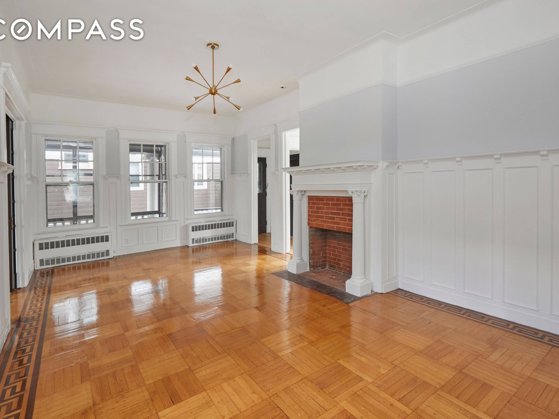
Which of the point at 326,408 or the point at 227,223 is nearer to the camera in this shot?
the point at 326,408

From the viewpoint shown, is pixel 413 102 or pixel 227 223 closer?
pixel 413 102

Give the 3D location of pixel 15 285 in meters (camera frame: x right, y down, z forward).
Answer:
(-3.53, 1.02, 4.34)

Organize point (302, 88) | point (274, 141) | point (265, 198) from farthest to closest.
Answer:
point (265, 198) > point (274, 141) > point (302, 88)

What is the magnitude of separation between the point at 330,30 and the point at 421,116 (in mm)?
1438

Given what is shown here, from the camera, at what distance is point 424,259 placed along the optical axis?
3.84m

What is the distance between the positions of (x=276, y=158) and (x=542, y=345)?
189 inches

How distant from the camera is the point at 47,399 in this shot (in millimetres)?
2107

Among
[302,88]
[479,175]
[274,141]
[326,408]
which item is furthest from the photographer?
[274,141]

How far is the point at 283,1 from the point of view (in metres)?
3.04

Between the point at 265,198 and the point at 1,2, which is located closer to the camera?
the point at 1,2

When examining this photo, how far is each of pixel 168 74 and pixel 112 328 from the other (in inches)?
142

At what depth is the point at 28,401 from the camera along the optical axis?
82.2 inches

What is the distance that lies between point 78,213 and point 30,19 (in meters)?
3.64

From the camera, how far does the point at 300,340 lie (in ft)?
9.41

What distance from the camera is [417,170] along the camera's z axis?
385 cm

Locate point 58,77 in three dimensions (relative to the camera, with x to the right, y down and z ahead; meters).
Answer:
(-3.32, -1.99, 4.87)

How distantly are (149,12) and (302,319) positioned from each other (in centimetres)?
343

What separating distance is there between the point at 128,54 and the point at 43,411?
3.87 meters

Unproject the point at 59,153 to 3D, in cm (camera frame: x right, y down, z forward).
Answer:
(-397, -100, 585)

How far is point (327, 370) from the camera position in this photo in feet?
7.89

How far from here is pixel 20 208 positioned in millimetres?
4410

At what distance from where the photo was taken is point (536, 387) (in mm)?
2176
